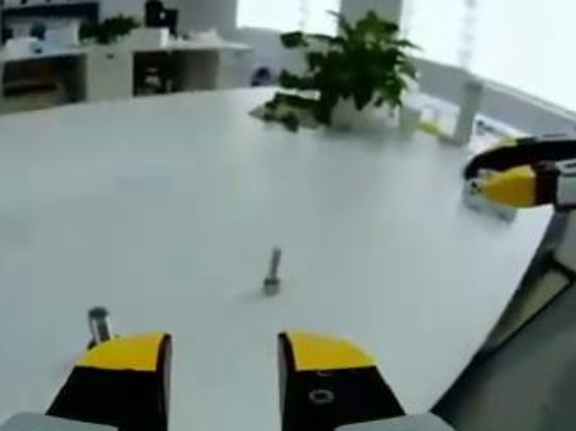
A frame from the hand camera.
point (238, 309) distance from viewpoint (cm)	39.2
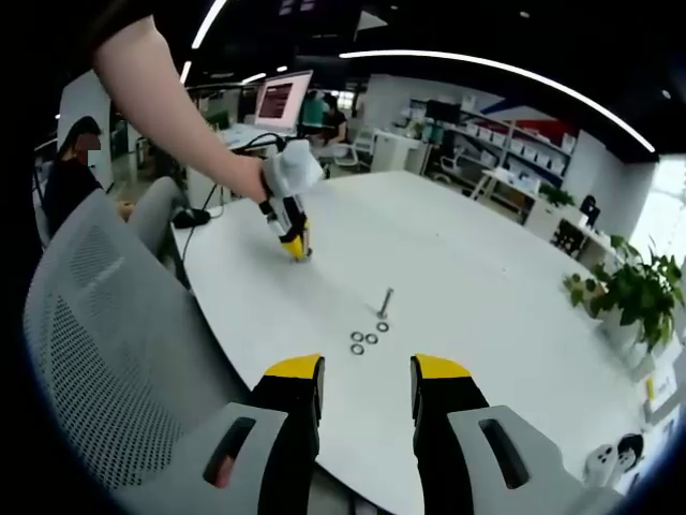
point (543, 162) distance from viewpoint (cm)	314.4
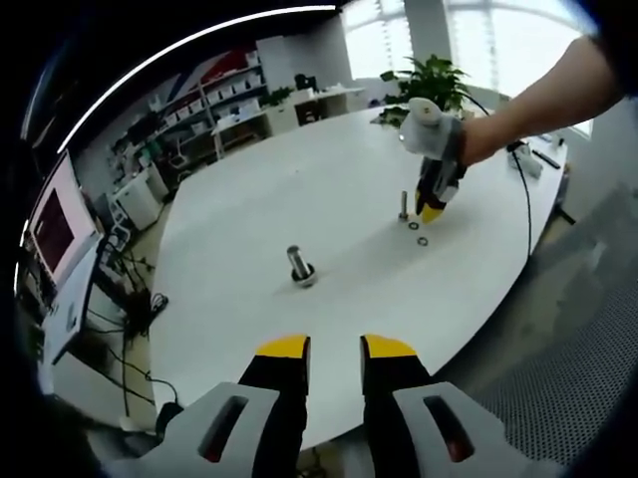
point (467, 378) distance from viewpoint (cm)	17.3
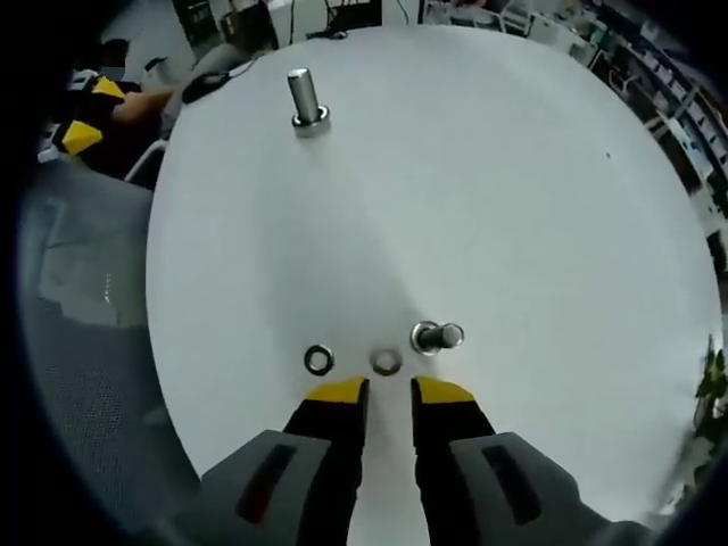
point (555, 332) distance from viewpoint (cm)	13.4
